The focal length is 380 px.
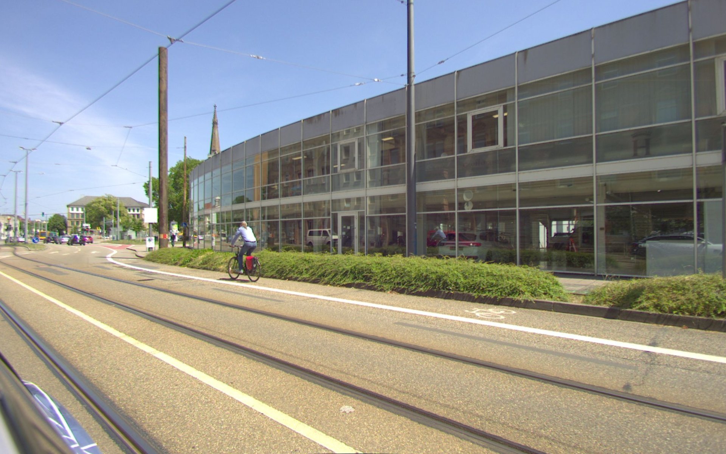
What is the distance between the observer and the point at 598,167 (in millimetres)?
10773

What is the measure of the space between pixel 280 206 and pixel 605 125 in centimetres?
1527

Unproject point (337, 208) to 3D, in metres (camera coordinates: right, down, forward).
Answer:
(-1.02, -0.84, 19.25)

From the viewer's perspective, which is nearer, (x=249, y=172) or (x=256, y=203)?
(x=256, y=203)

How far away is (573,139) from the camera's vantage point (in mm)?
11193

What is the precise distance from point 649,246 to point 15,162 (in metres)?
29.0

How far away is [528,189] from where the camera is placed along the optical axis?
1308 cm

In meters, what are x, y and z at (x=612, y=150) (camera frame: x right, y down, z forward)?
(7.16, -2.07, 10.60)

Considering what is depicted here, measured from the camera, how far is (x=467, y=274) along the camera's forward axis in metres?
8.45

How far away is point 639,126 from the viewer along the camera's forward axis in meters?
10.2

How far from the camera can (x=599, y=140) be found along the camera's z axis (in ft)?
35.6

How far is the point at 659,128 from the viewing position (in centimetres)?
988

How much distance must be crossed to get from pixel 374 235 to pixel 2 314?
93.2 feet

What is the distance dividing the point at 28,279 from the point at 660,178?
20405 mm

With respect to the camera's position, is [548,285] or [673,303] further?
[548,285]

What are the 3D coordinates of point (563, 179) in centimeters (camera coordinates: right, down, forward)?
(654, -142, 1198)

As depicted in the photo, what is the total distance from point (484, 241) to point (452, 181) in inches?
100

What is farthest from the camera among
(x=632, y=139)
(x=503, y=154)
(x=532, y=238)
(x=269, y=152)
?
(x=532, y=238)

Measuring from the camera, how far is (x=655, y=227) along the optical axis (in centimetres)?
1123

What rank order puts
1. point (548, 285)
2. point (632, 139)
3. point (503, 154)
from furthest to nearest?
1. point (503, 154)
2. point (632, 139)
3. point (548, 285)

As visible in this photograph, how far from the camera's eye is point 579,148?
11097mm

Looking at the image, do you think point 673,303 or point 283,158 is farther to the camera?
point 283,158

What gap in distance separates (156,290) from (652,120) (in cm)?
1397
